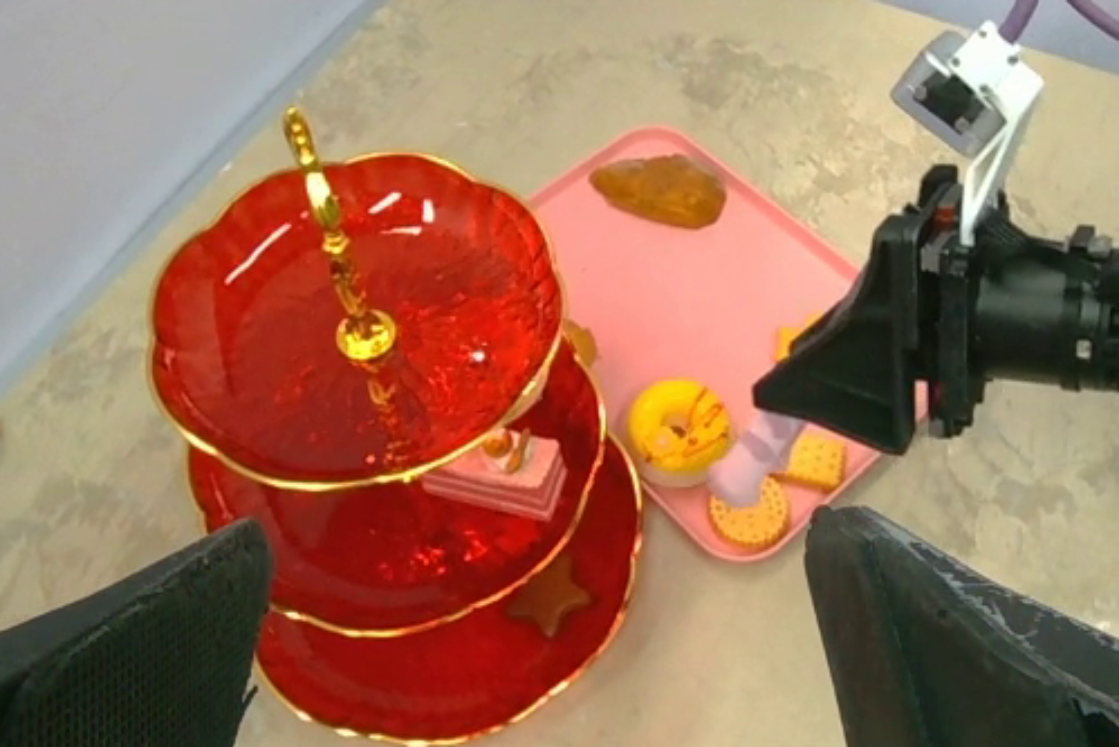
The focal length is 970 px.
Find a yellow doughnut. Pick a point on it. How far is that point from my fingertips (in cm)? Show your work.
Where the fingertips would meet: at (553, 536), depth ≈ 14.8 cm
Yellow doughnut: at (678, 429), depth ≈ 59.0 cm
Ahead = object depth − fingertip depth = 59.0 − 14.8 = 44.2 cm
Right of the fingertips ≈ 5.3 cm
Down from the fingertips ≈ 1.0 cm
Straight-line distance = √(ahead² + right² + down²) = √(44.2² + 5.3² + 1.0²) = 44.5 cm
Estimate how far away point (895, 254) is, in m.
0.364
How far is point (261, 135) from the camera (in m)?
0.760
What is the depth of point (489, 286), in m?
0.377
